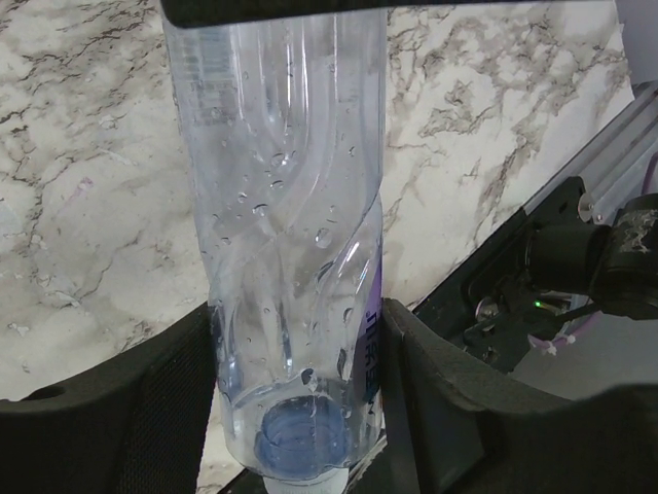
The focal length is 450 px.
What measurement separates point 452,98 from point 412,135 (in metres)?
0.055

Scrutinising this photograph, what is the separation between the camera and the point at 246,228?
0.346 ft

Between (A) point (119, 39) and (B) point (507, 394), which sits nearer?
(B) point (507, 394)

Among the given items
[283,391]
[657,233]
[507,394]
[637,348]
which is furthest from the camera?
[637,348]

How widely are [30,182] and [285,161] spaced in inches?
6.64

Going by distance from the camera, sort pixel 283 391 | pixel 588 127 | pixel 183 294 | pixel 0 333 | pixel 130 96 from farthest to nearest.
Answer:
pixel 588 127 > pixel 183 294 > pixel 130 96 > pixel 0 333 > pixel 283 391

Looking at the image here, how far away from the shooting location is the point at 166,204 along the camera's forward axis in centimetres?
24.3

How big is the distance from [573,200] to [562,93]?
10.7 cm

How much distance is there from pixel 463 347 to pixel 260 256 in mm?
318

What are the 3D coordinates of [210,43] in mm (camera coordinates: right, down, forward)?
(-25, -43, 94)

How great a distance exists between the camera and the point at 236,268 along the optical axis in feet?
0.358

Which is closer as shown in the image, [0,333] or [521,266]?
[0,333]

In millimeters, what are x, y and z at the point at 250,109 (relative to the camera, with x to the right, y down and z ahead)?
(-17, -30, 97)

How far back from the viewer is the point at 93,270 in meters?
0.224

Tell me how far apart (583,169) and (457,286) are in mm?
221

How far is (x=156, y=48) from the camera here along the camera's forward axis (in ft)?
0.768

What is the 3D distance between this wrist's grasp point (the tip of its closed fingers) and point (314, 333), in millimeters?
33

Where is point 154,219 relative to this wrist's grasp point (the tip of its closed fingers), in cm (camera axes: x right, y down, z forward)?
(-8.5, -3.5, 9.1)

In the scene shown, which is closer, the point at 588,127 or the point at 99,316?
the point at 99,316

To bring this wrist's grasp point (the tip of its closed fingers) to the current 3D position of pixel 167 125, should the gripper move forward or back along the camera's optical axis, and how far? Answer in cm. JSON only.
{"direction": "forward", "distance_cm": 9.1}

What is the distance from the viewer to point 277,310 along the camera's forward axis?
0.370 ft

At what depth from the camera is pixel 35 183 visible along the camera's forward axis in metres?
0.208

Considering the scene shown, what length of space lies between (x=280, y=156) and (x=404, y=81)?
259 mm

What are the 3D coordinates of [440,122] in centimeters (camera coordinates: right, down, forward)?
(8.8, -9.8, 35.4)

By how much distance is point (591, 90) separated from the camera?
475 millimetres

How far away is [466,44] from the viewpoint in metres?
0.364

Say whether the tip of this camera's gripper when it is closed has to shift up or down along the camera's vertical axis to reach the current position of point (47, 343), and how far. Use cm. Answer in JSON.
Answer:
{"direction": "down", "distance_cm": 2.7}
